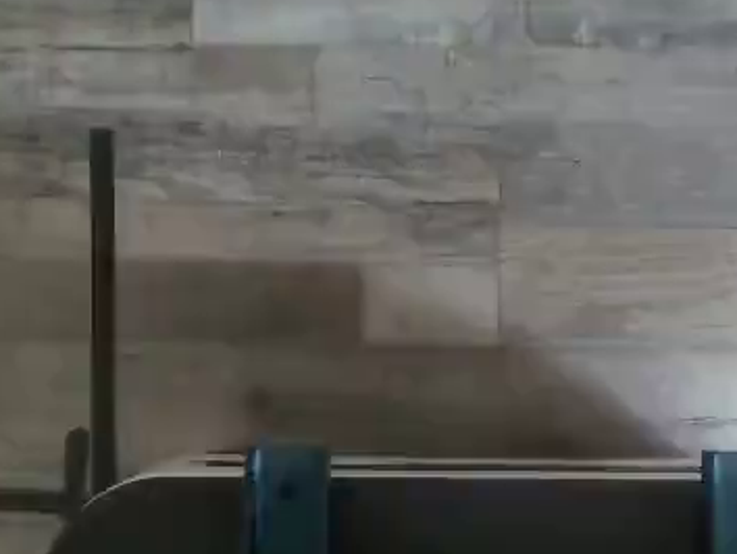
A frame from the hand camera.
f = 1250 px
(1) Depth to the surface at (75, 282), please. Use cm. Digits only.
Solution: 101.4
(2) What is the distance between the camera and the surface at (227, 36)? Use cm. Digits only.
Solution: 100.8
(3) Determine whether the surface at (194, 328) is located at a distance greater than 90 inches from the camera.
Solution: no
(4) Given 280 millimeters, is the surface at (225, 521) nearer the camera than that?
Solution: no
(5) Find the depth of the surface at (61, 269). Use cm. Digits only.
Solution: 101.5
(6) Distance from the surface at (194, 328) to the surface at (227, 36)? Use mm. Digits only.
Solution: 233
